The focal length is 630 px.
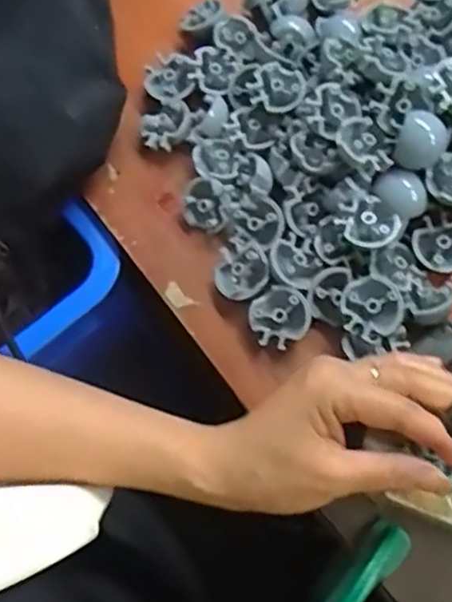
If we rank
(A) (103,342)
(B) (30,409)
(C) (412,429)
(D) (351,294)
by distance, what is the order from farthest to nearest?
(A) (103,342), (D) (351,294), (B) (30,409), (C) (412,429)

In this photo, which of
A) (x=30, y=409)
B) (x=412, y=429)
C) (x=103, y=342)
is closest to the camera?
(x=412, y=429)

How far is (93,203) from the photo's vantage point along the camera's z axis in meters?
0.45

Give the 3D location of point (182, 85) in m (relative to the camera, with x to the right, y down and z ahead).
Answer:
(-0.032, -0.158, 0.458)

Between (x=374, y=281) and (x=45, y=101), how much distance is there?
9.39 inches

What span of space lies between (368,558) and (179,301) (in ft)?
0.62

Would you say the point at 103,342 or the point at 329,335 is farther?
the point at 103,342

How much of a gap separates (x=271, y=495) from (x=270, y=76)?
27.5 cm

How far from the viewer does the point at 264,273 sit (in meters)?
0.40

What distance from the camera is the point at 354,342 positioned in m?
0.39

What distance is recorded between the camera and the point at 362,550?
33.8 cm

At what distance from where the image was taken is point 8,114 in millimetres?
409

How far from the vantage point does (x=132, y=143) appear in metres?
0.47

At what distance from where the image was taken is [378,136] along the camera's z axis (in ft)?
1.28

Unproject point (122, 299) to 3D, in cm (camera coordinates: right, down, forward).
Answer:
(-7.6, -0.2, 47.7)

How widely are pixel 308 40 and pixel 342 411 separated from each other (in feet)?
0.93

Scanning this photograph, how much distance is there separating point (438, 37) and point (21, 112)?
0.959 ft

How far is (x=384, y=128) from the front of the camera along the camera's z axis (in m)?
0.39

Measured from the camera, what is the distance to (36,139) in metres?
0.41

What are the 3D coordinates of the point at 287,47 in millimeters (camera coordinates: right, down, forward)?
(45, -188, 455)

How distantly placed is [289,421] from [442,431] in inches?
2.87

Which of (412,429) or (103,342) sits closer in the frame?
(412,429)

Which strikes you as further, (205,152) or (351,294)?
(205,152)
